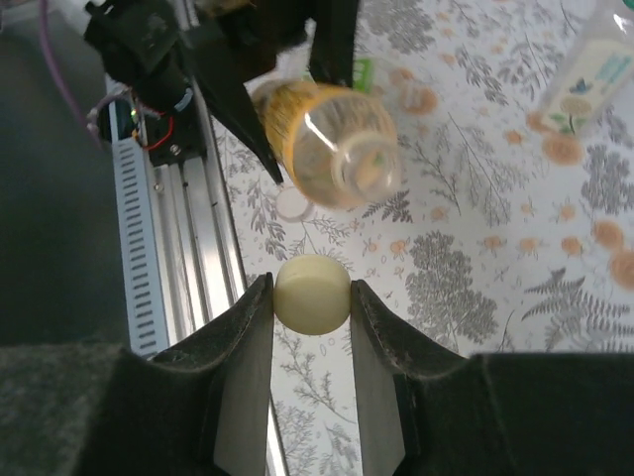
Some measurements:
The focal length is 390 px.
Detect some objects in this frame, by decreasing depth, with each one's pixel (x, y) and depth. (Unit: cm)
green object: [363, 68]; 43.5 cm
white round disc: [291, 205]; 43.3 cm
clear plastic bottle: [599, 62]; 34.7 cm
clear plastic bottle: [338, 146]; 18.4 cm

